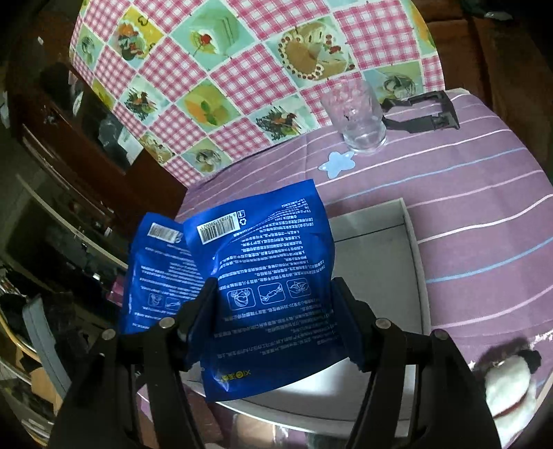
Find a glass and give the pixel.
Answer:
(359, 117)

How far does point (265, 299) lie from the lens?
105mm

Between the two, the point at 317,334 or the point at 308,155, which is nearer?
the point at 317,334

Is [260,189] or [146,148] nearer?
[260,189]

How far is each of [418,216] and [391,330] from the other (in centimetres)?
16.9

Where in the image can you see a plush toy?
(508,376)

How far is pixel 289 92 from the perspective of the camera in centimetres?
34.5

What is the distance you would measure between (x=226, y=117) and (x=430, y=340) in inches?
19.06

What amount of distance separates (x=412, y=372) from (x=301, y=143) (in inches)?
16.66

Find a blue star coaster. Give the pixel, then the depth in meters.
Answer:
(337, 164), 0.315 meters

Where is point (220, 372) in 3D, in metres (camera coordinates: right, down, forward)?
(-0.026, 0.071, 0.084)

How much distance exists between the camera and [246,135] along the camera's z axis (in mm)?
461

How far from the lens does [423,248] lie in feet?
0.551

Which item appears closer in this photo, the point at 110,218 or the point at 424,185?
the point at 424,185

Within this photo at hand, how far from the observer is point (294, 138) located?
0.445 metres

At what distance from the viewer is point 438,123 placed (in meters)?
0.214

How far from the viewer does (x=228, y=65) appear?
0.292m

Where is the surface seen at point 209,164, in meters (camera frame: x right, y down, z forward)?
(-0.183, -0.178, 0.567)

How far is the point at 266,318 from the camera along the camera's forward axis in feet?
0.327

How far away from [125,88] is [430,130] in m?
0.621
